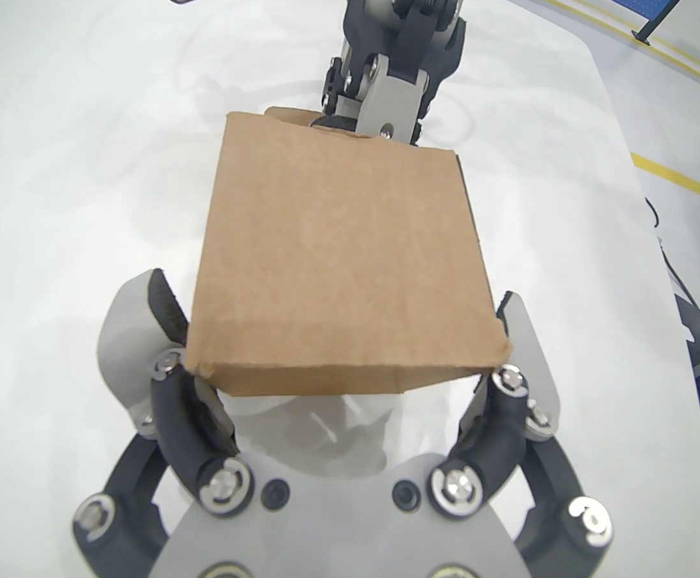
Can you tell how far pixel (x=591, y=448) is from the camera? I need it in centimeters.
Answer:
Depth: 16.5cm.
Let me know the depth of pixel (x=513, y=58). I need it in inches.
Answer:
13.1in from the camera.
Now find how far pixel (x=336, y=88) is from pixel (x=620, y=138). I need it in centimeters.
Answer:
Close to 36.4cm.
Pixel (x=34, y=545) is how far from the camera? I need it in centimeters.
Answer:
About 9.6cm.
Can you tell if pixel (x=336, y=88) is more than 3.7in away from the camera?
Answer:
yes
